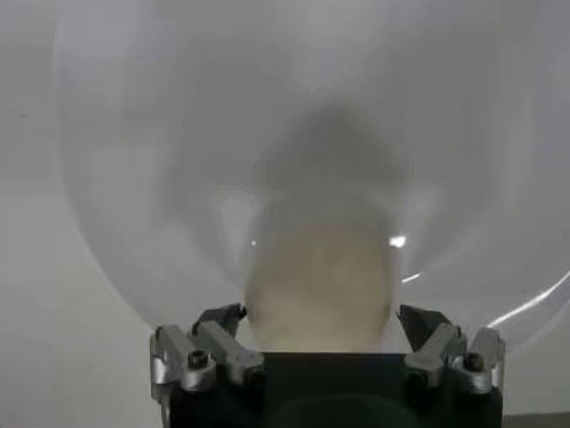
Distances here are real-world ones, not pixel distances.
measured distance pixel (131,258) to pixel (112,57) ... 112 millimeters
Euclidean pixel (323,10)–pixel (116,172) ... 149 millimeters
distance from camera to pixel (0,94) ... 255 millimeters
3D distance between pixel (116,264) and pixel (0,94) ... 123 millimeters
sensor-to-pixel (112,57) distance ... 234 millimeters
